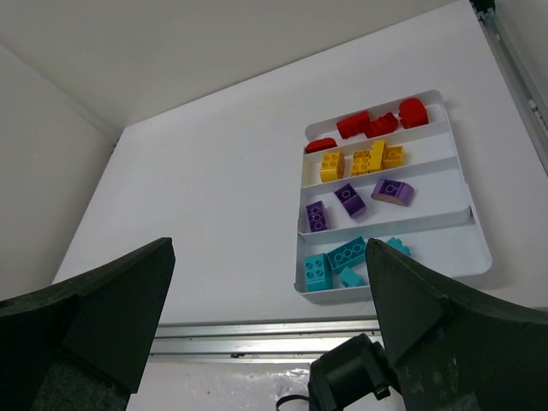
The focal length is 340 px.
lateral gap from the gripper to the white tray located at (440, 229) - Right by 9.5 inches.
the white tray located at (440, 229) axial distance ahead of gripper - 8.3 inches.
